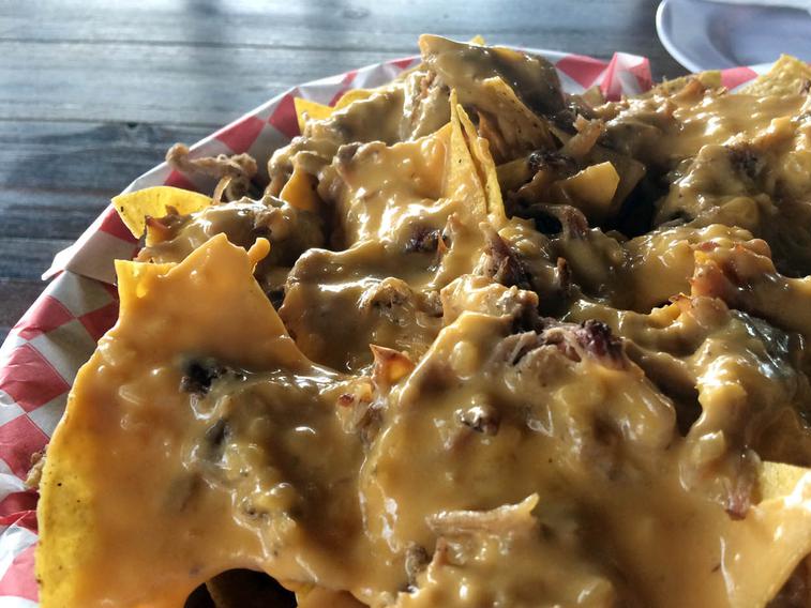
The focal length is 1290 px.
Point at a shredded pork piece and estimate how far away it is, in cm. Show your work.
Location: (486, 520)
Endpoints: (426, 525), (534, 516)
Size in pixels = √((534 - 426)² + (525 - 516)²) = 108 px
True size ≈ 2.8 cm
Depth = focal length · true size / size in pixels = 1290 · 2.8 / 108 = 33.4 cm
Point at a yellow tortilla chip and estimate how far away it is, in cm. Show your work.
Location: (479, 160)
Endpoints: (452, 92), (502, 221)
Size in pixels = √((502 - 452)² + (221 - 92)²) = 138 px
True size ≈ 4.7 cm
Depth = focal length · true size / size in pixels = 1290 · 4.7 / 138 = 43.9 cm
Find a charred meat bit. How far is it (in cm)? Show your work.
Location: (505, 264)
Endpoints: (487, 236), (523, 288)
Size in pixels = √((523 - 487)² + (288 - 236)²) = 63 px
True size ≈ 2.0 cm
Depth = focal length · true size / size in pixels = 1290 · 2.0 / 63 = 41.0 cm
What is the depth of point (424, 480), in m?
0.35
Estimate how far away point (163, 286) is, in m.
0.39
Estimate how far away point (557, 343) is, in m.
0.36
